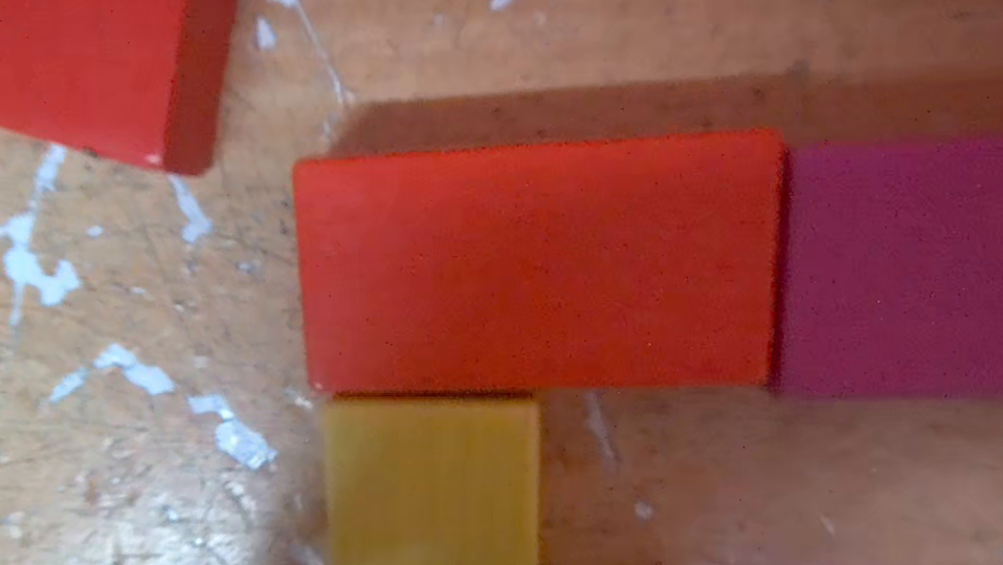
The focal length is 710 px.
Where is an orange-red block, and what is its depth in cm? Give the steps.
Location: (540, 264)
Endpoints: (302, 284), (775, 255)
Apparent size = sqrt((775 - 302)^2 + (284 - 255)^2) = 474 px
Actual size ≈ 5.8 cm
Distance from the camera = focal length * actual size / apparent size = 710 * 5.8 / 474 = 8.7 cm
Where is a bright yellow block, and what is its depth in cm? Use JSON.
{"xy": [428, 465], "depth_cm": 9.5}
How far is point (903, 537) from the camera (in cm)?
10.3
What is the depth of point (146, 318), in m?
0.111
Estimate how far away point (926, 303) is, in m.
0.082
